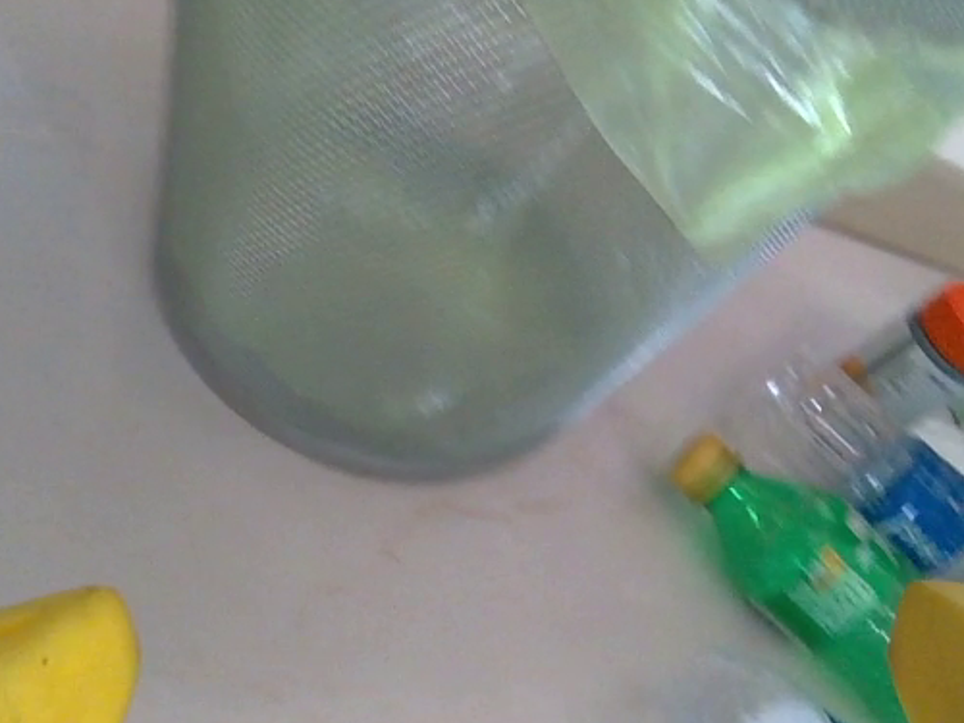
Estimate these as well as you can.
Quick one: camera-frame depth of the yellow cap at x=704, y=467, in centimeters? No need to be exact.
34 cm.
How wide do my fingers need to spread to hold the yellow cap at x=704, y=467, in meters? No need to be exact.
I'd say 0.03 m.
